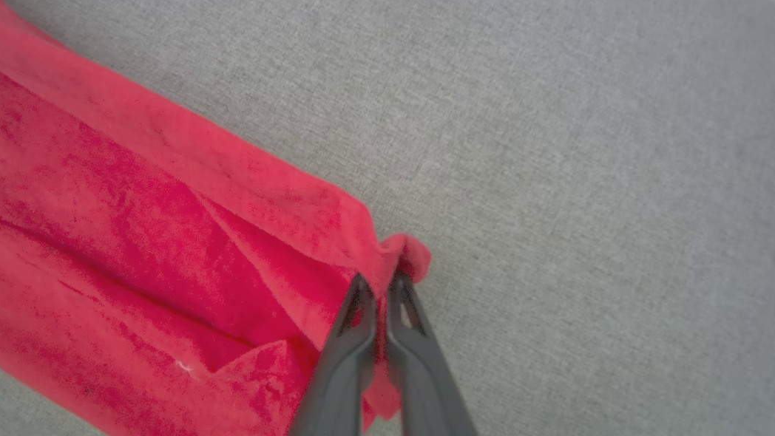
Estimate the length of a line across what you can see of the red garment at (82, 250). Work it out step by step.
Physical size: about 15.0 cm
Endpoints: (0, 366), (183, 109)
Size in pixels = sqrt((183 - 0)^2 + (366 - 109)^2) = 315 px
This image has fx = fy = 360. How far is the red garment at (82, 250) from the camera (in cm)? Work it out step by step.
Distance = focal length * physical size / size in pixels = 360 * 15.0 / 315 = 17.1 cm
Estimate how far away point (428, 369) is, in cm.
7.2
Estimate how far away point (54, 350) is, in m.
0.163
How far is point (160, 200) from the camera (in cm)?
17.6
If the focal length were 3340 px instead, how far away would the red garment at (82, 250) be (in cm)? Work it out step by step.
Distance = focal length * physical size / size in pixels = 3340 * 15.0 / 315 = 159.0 cm
